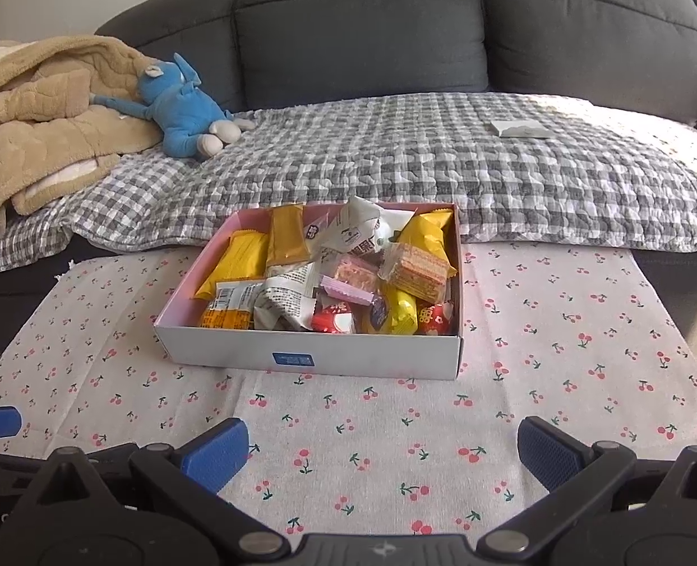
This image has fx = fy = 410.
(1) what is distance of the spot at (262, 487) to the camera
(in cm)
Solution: 25 cm or so.
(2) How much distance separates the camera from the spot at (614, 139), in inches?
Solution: The camera is 20 in from the spot at (614, 139).
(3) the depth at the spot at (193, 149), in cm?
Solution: Estimated at 73 cm.
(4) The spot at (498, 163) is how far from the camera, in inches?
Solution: About 18 in from the camera.
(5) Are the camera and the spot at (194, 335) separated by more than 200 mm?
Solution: Yep.
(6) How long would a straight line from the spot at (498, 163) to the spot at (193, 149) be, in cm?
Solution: About 56 cm, straight-line.
